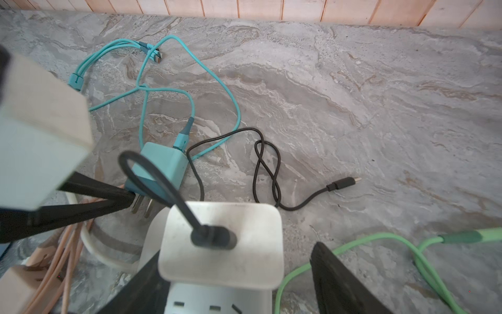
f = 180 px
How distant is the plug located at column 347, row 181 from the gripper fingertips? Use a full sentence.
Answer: The distance from the fingertips to the plug located at column 347, row 181 is 11.9 cm.
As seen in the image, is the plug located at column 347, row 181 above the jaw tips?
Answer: Yes.
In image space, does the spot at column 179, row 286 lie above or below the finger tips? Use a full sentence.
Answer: The spot at column 179, row 286 appears below the finger tips in the image.
